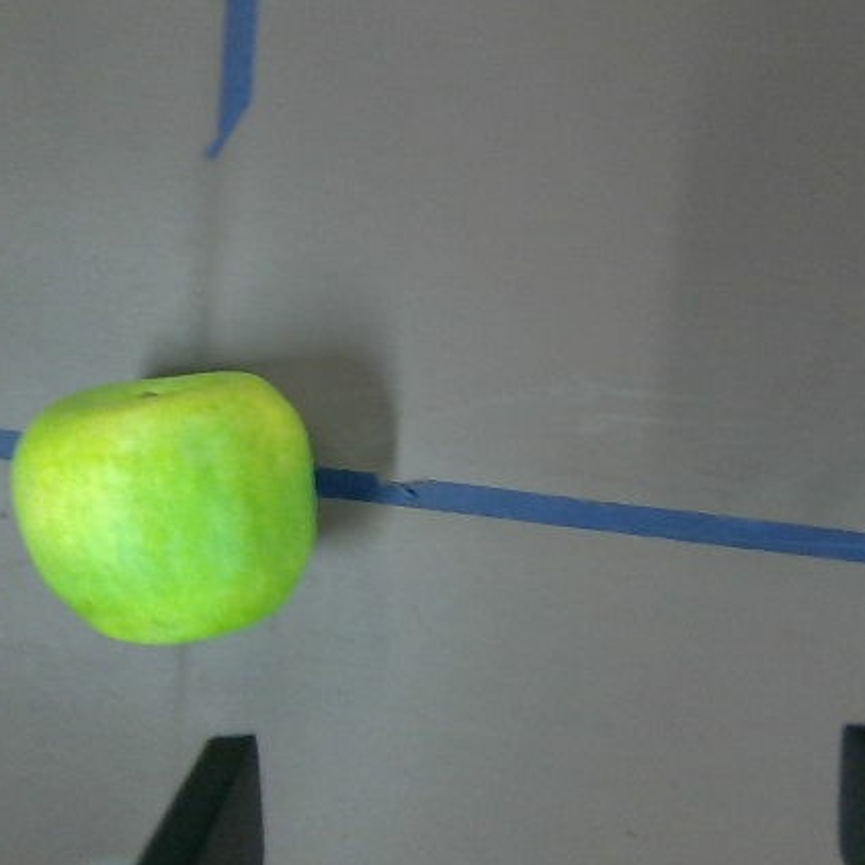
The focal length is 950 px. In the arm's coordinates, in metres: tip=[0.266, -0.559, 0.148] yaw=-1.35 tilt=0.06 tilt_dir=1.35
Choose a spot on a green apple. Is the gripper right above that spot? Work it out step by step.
Green apple: at (167, 488)
Where the gripper would land: (537, 544)
Offset right in the image ≈ -0.098 m
Offset up in the image ≈ 0.031 m
Image right, in the arm's axes = (cos(yaw), sin(yaw)) = (cos(-1.35), sin(-1.35)) = (0.219, -0.976)
Image up, in the arm's axes = (-sin(yaw), cos(yaw)) = (0.976, 0.219)
Move = offset right × image right + offset up × image up = -0.098 × (0.219, -0.976) + 0.031 × (0.976, 0.219) = (0.009, 0.102) m
Target = tip + move = (0.266, -0.559) + (0.009, 0.102) = (0.275, -0.457) m
Distance to move = √(0.009² + 0.102²) = 0.102 m
Lined up (within 0.02 m)? 0.102 ≥ 0.02, so no
